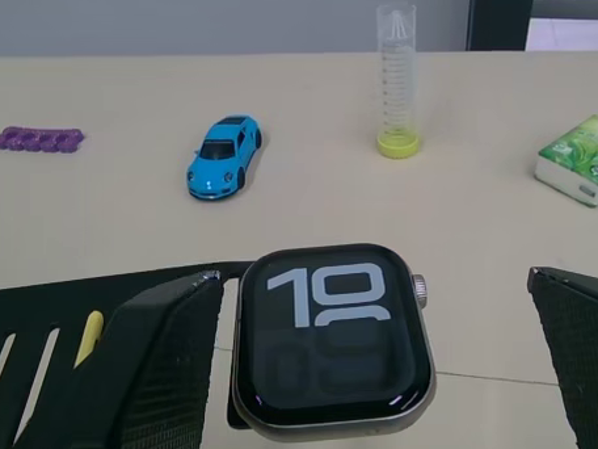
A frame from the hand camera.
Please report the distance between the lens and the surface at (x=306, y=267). The camera is 0.108 m from the surface at (x=306, y=267).
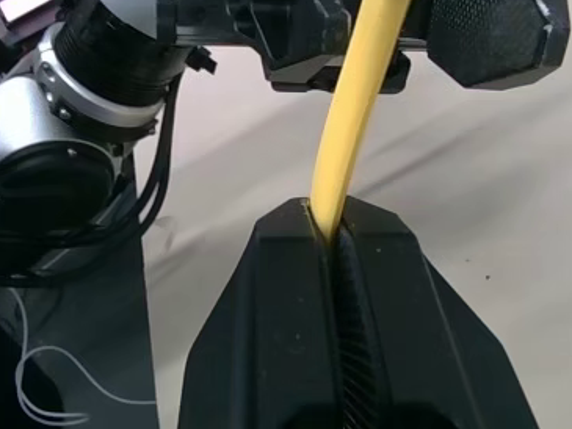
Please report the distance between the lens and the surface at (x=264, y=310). The camera is 0.066 m from the surface at (x=264, y=310).
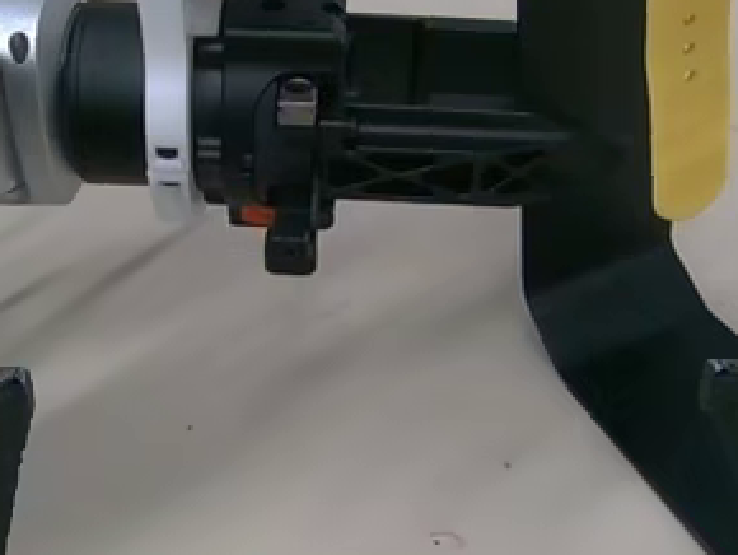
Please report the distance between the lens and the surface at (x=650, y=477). The camera is 0.268 m from the surface at (x=650, y=477).
